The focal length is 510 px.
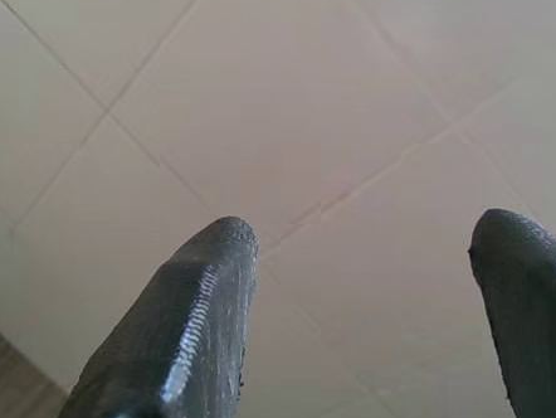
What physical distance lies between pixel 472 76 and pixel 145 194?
0.331 m

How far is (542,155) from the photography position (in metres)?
0.346

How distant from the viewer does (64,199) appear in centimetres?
57.1

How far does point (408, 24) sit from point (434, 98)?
0.182ft

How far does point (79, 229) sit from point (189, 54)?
0.266 metres

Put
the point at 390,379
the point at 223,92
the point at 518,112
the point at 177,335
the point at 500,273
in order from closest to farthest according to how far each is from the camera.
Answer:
the point at 177,335 < the point at 500,273 < the point at 518,112 < the point at 223,92 < the point at 390,379

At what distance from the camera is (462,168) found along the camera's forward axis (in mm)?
375

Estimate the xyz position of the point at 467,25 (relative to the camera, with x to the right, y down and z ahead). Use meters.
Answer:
(0.126, -0.122, 0.325)

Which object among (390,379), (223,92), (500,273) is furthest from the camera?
(390,379)

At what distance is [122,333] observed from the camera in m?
0.065

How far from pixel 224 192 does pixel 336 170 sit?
0.380ft

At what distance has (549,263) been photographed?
0.231 feet

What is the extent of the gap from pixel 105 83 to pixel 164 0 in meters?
0.107

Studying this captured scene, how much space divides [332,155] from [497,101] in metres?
0.134

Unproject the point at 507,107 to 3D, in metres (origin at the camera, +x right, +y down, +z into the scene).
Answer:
(0.160, -0.071, 0.339)

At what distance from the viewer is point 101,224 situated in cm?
56.7

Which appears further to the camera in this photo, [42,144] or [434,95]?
[42,144]

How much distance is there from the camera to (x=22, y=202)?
60.1cm

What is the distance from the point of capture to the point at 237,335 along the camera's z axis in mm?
83

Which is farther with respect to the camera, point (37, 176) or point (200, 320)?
point (37, 176)

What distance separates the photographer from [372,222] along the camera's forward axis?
0.430 metres

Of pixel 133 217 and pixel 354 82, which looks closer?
pixel 354 82

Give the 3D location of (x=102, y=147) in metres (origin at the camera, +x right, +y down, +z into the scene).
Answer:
(-0.171, -0.060, 0.513)
